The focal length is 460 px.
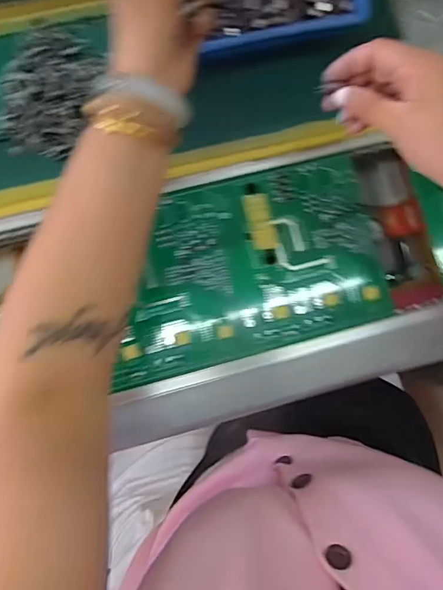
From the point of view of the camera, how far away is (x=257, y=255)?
42.5cm

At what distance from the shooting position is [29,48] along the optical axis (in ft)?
1.39

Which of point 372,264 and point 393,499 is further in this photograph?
point 372,264

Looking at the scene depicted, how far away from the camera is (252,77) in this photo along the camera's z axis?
447 mm

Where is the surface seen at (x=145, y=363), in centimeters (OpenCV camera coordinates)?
(-6.6, 6.1, 41.7)

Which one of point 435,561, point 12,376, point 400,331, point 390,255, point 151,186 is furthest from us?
point 390,255

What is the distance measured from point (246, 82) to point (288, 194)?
123 mm

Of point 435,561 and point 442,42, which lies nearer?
point 435,561

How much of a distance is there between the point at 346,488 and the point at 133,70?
30.7 centimetres

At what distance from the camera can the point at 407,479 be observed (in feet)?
0.98

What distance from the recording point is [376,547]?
0.847ft

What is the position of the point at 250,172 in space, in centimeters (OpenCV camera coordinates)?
(2.8, -11.6, 42.9)

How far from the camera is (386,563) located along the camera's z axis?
24.9 cm

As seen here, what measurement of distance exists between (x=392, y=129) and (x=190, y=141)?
22.1 cm

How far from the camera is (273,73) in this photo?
1.463 feet

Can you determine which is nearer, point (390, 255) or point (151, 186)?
point (151, 186)

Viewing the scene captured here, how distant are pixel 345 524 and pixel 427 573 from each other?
5.3 cm

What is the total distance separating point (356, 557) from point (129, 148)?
0.911ft

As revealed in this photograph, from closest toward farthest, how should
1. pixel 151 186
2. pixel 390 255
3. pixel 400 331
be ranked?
pixel 151 186 < pixel 400 331 < pixel 390 255

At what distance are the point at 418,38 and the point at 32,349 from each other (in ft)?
1.43

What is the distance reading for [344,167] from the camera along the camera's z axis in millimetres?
435

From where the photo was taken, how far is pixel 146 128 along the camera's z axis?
0.29 m

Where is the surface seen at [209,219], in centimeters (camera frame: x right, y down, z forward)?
(-1.0, -7.1, 42.7)
